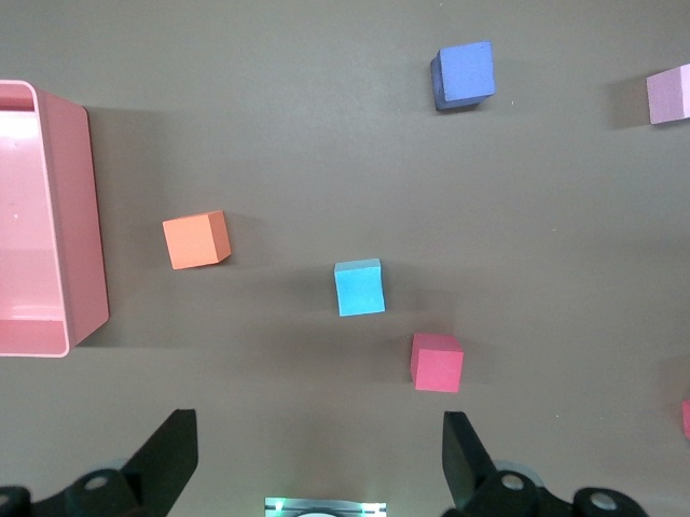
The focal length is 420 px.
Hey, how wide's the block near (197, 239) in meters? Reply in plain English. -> About 0.077 m, judging by the image.
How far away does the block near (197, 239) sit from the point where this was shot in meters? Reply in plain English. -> Close to 0.521 m.
